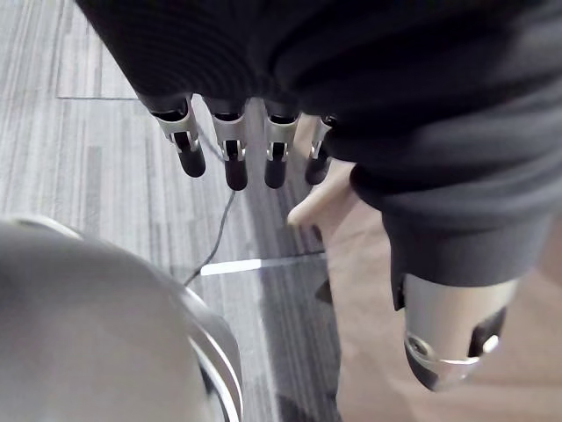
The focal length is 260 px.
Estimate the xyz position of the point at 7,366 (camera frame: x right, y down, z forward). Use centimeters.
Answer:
(-9.8, 5.1, 9.0)

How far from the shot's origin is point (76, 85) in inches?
27.92

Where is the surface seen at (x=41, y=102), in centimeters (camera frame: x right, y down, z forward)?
(-62.7, -30.3, 67.0)

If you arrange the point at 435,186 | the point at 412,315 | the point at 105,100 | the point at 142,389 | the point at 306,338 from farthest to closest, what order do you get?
the point at 105,100, the point at 306,338, the point at 142,389, the point at 412,315, the point at 435,186

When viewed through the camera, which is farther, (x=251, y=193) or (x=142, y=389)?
(x=251, y=193)

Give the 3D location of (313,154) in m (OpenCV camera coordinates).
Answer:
(0.015, -0.037, 0.147)

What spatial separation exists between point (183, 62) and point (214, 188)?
0.63 m

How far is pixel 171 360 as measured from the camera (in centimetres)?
14.4

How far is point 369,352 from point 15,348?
0.34m

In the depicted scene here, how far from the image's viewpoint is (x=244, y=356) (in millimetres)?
532

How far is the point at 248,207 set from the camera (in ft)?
2.19

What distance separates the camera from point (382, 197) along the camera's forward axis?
60 mm

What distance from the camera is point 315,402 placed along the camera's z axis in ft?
1.72

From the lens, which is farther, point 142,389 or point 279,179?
point 279,179

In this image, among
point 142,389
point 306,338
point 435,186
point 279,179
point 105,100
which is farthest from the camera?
point 105,100

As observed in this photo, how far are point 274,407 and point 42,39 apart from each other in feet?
3.75

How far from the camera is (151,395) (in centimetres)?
12.5

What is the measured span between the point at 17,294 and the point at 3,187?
699 mm

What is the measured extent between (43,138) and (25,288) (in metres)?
0.74

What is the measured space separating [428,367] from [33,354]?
0.456ft

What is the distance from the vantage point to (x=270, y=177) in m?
0.18

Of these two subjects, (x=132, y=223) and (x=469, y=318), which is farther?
(x=132, y=223)

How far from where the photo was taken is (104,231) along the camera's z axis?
0.58 metres
